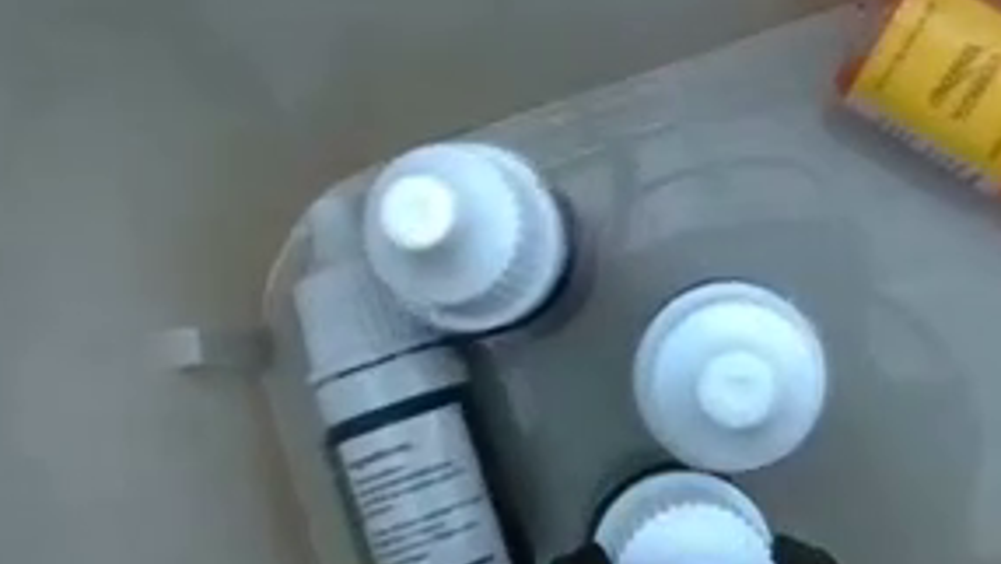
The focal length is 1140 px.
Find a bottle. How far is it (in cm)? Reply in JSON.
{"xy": [978, 75], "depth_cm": 11.2}
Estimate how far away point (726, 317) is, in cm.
10.0
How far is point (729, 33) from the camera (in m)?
0.13
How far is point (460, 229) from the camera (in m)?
0.10
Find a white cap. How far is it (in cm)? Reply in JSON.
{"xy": [729, 366], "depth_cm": 9.7}
